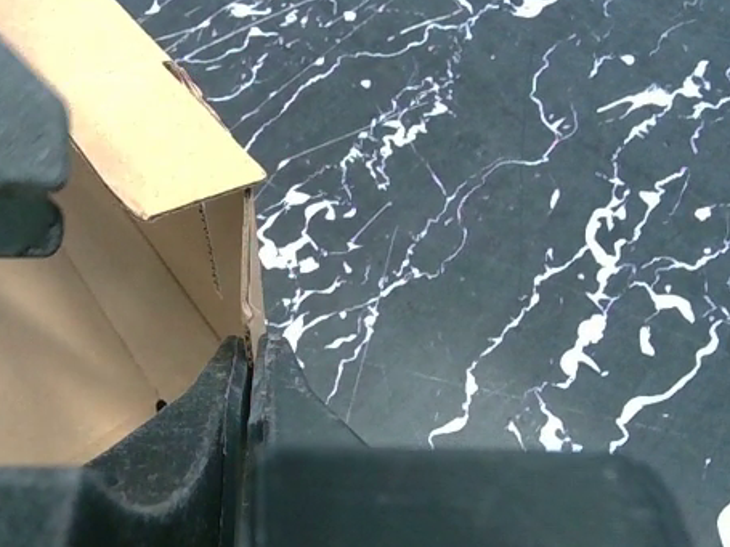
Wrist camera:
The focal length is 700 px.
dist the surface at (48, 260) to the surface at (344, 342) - 11.9cm
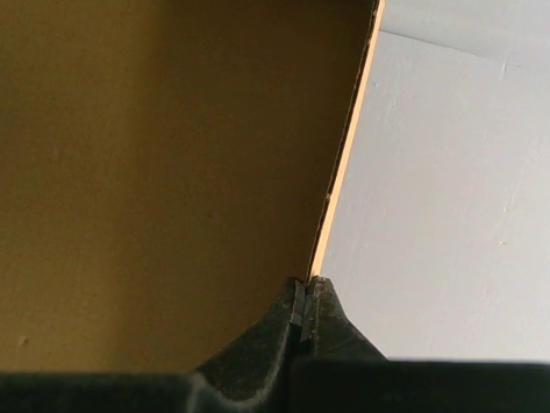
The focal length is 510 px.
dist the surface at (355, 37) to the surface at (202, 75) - 4.9cm
